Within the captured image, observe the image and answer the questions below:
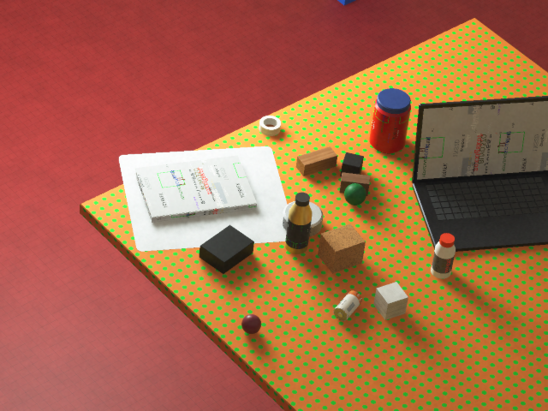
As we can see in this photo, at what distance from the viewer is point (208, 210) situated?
434.7cm

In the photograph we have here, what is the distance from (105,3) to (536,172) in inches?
75.55

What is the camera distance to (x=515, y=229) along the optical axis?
438.9cm

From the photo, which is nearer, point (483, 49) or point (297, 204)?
point (297, 204)

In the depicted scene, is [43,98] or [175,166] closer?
[175,166]

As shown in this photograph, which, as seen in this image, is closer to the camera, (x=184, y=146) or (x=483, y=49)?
(x=483, y=49)

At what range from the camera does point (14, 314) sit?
508.0 cm

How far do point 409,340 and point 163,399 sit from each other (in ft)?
3.168

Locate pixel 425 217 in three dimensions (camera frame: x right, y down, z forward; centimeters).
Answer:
(32.3, 2.5, 439.4)

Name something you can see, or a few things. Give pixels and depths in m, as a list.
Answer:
- battery [348, 306]: 4.150 m
- box [341, 248]: 4.225 m

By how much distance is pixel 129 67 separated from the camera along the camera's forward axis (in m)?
5.824

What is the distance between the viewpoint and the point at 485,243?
4.348 m

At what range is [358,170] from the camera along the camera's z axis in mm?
4457

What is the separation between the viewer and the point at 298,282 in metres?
4.231

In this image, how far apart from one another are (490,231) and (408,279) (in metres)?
0.235

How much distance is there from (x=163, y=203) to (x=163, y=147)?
4.086 ft

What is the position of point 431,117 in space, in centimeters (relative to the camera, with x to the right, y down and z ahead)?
(33.5, -18.7, 438.9)

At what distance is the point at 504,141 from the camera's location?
446.2cm
